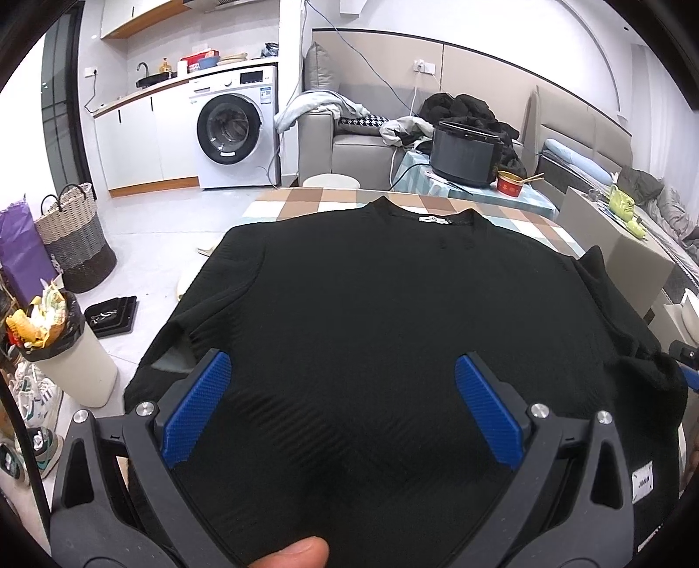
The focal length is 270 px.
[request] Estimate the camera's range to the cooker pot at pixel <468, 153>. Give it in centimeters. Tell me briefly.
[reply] Somewhere near 89.0 centimeters.
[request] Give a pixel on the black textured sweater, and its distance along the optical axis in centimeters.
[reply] <392, 306>, 29.8 centimeters
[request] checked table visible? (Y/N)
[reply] Y.
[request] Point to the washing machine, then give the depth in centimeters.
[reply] <232, 131>, 169.6 centimeters
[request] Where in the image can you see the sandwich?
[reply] I can't answer that: there isn't a sandwich in the photo.
